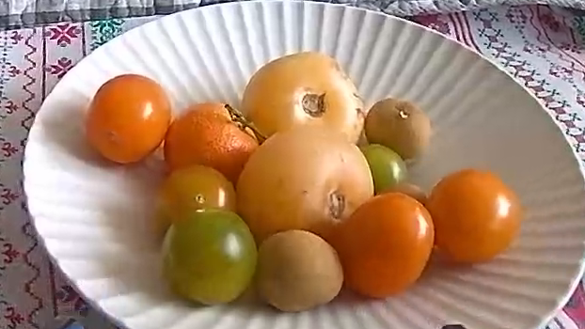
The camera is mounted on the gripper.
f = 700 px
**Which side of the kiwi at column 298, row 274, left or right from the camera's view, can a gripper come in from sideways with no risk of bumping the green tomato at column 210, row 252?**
Right.

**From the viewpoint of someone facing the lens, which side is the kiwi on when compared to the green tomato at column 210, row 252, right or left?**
Left.

